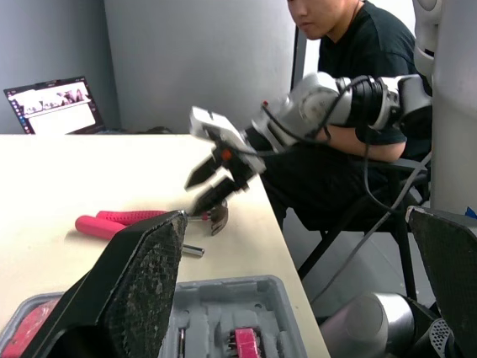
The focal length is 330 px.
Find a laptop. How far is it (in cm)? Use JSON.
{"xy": [51, 107], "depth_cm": 99.2}
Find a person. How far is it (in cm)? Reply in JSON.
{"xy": [351, 35], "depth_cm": 84.3}
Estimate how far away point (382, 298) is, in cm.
41.4
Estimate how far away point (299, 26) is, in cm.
84.0
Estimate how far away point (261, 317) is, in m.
0.302
